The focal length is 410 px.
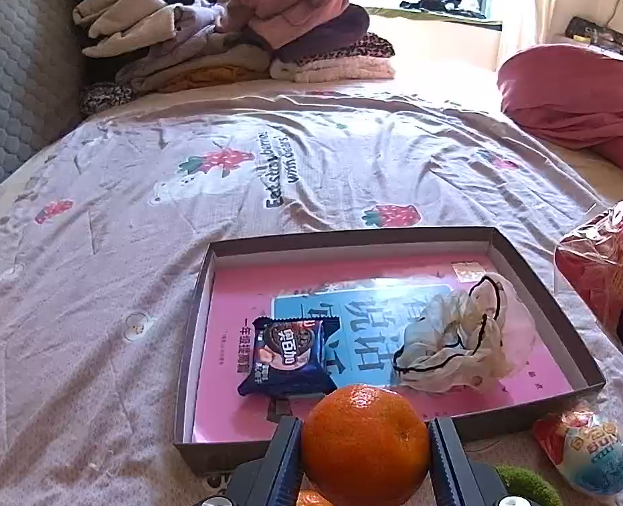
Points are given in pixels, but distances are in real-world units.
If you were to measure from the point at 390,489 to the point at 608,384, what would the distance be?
0.290m

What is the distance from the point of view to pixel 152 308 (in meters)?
0.358

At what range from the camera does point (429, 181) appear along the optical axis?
0.562 metres

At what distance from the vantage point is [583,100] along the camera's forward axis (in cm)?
70.2

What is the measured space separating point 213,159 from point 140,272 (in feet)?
0.905

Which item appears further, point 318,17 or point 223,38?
point 223,38

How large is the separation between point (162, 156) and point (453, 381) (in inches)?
22.77

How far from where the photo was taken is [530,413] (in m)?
0.229

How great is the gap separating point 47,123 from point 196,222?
813 mm

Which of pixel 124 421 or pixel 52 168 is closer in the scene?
pixel 124 421

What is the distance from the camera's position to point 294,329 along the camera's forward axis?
0.302m

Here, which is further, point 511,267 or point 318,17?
point 318,17

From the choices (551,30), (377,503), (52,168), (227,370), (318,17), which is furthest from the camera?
(551,30)

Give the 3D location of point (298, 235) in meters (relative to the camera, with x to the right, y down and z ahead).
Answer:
(-0.013, -0.017, 0.408)

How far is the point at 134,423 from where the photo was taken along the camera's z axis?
0.261 m

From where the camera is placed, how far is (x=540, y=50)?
75.2 cm

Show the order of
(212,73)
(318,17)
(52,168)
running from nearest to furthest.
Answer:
1. (52,168)
2. (318,17)
3. (212,73)

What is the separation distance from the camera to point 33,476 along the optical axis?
0.219 meters

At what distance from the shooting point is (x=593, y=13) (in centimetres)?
227.7

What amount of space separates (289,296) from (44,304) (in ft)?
0.869

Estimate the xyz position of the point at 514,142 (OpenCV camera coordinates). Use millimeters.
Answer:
(360, -217, 676)

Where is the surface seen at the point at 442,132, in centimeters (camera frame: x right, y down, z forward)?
(23.2, -22.9, 71.3)

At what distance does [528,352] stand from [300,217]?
1.008ft
